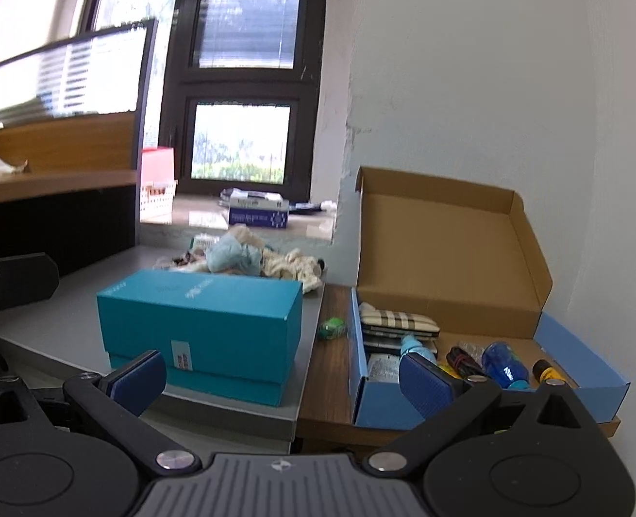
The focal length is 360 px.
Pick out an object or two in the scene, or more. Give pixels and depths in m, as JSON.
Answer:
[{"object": "cardboard box", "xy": [449, 255], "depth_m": 0.581}, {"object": "teal box", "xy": [206, 327], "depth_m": 0.260}, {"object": "blue bottle", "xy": [504, 369], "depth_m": 0.347}, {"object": "grey desk", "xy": [71, 312], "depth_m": 0.368}, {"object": "checked pouch", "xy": [396, 320], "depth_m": 0.443}]

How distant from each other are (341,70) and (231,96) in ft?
1.686

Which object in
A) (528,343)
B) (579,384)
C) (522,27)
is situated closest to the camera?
(579,384)

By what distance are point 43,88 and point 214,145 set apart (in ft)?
3.200

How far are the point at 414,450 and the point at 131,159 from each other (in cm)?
75.9

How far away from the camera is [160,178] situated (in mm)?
800

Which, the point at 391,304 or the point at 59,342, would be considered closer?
the point at 59,342

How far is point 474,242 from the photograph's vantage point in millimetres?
606

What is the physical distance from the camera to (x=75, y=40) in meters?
0.610

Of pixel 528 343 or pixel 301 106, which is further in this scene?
pixel 301 106

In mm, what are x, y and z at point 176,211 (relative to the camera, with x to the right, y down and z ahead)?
(-381, -131, 933)

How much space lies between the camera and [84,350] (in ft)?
0.978

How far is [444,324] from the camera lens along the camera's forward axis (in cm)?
52.1

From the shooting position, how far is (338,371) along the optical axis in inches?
15.43

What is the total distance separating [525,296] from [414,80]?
444mm

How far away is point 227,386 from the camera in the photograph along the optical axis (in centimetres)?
27.4

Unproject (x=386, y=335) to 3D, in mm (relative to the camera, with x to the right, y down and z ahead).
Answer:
(85, 93, 434)

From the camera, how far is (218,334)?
0.856 ft
